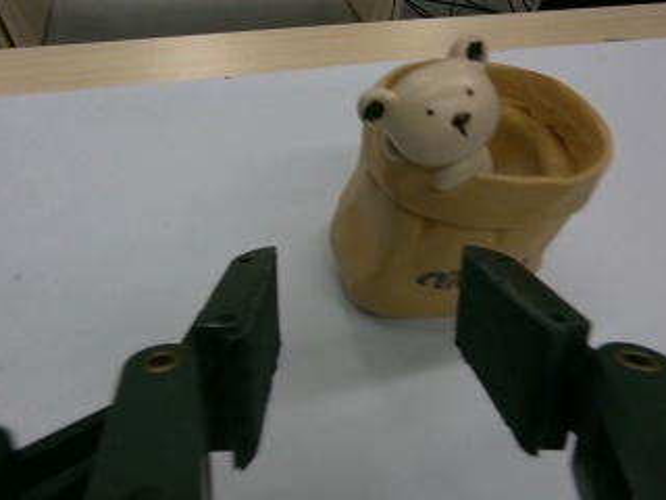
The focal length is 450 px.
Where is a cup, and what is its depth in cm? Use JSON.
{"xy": [469, 221], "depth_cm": 13.5}
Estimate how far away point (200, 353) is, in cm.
7.2
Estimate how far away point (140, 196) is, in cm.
21.2
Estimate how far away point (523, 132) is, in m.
0.166
